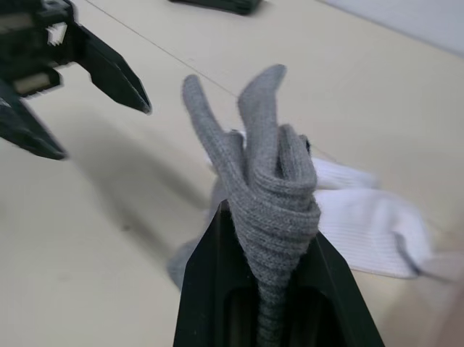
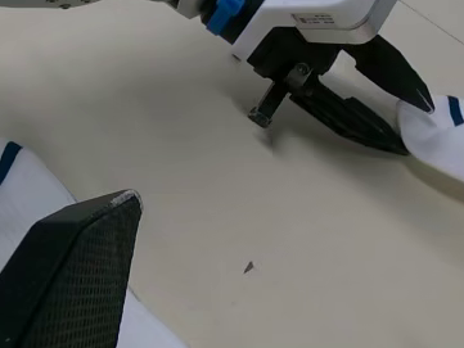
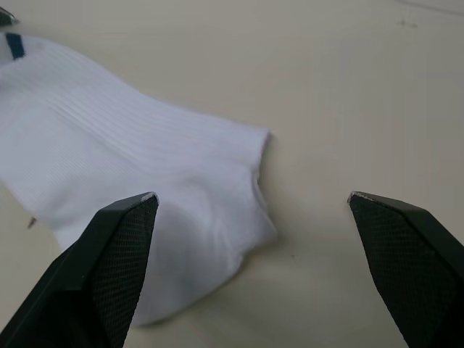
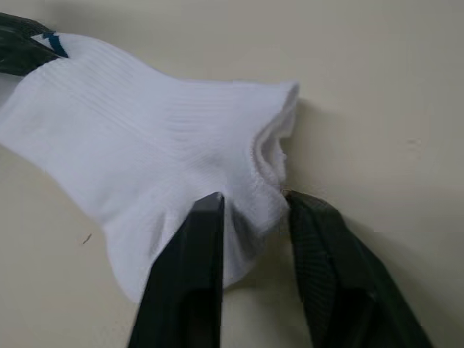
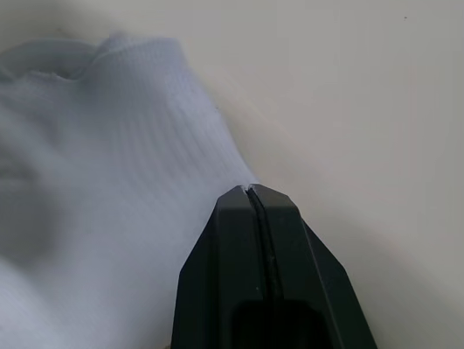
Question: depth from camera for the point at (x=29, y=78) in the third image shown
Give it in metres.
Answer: ~0.162 m

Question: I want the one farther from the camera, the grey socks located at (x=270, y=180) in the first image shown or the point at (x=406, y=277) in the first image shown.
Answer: the point at (x=406, y=277) in the first image shown

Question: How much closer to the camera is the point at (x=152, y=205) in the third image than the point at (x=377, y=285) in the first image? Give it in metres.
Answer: 0.155 m

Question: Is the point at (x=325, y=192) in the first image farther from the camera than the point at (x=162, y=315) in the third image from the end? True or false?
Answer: true

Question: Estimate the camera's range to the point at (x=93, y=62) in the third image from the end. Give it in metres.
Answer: ~0.176 m

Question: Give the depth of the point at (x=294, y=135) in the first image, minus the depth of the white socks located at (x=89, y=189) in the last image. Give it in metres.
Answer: -0.028 m

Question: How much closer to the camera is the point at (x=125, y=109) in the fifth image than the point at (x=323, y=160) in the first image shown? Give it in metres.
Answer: 0.222 m

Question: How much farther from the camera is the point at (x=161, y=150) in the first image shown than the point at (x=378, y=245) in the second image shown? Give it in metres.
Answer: 0.078 m

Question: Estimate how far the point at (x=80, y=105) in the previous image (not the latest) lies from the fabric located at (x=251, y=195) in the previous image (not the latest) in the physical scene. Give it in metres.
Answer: ~0.129 m

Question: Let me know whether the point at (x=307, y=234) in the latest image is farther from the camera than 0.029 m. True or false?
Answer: true

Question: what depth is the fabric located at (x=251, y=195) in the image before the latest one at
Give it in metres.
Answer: ~0.088 m

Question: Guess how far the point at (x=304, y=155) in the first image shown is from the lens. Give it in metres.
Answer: ~0.069 m

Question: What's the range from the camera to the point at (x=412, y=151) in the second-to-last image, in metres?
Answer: ~0.107 m

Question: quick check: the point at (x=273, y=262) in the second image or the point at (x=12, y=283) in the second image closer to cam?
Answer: the point at (x=12, y=283) in the second image

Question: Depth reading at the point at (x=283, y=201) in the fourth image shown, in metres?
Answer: ~0.084 m

